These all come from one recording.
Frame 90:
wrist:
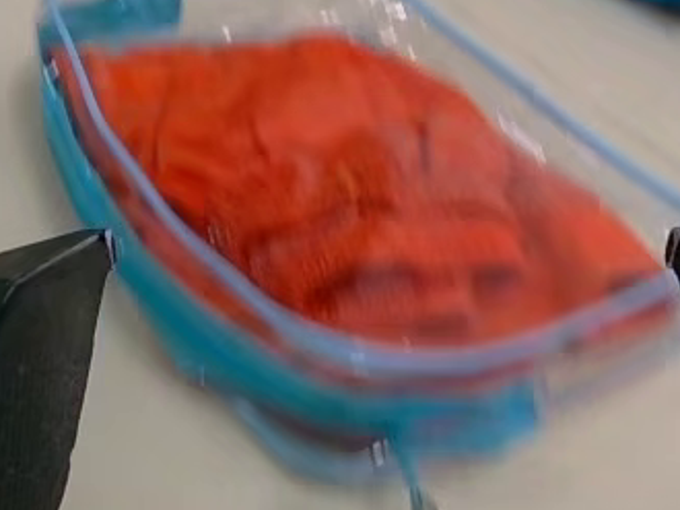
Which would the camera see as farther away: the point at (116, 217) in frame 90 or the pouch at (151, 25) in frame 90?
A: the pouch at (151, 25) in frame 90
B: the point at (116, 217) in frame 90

A

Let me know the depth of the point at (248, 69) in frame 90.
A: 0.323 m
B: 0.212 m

A

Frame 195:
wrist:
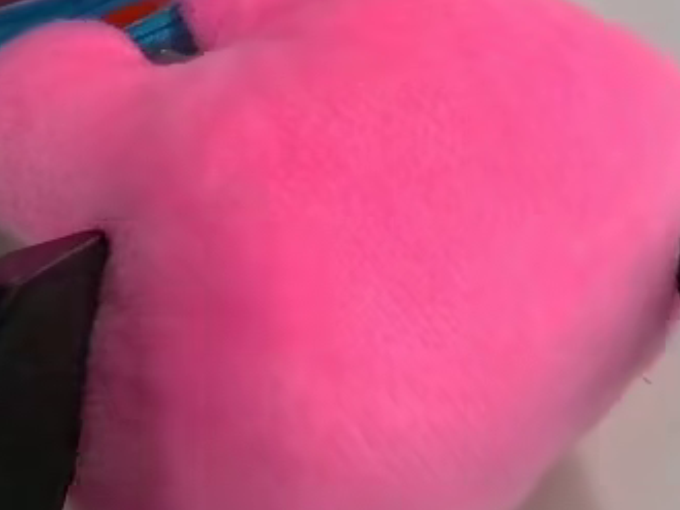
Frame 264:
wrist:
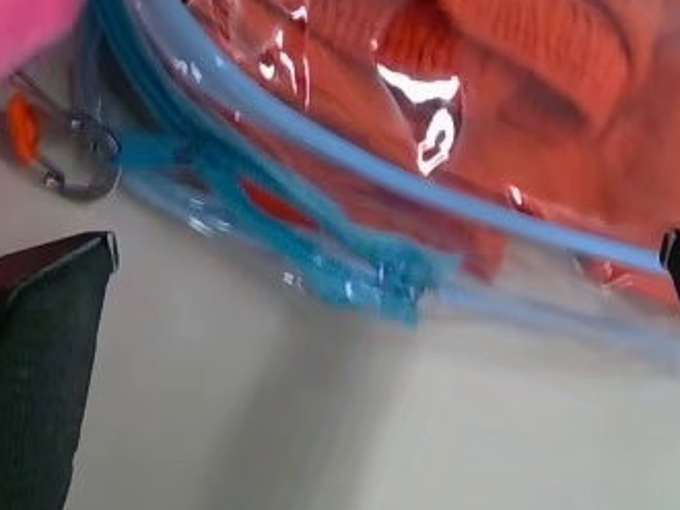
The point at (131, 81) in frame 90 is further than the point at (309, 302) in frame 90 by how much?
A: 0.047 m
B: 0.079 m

B

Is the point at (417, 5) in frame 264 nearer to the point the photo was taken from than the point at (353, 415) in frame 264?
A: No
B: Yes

B

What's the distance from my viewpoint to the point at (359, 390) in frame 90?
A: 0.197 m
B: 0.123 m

A

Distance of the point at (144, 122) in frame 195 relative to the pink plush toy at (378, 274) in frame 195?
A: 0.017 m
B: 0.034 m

B

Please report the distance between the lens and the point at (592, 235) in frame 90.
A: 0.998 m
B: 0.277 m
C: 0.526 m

B

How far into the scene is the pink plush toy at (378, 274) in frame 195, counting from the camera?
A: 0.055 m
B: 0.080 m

B

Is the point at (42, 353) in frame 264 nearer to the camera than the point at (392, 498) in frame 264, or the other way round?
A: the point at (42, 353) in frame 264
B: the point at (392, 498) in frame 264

A

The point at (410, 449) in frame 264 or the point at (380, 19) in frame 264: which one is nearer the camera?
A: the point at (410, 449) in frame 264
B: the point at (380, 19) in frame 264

B

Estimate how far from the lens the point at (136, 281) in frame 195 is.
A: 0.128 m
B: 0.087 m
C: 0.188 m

B

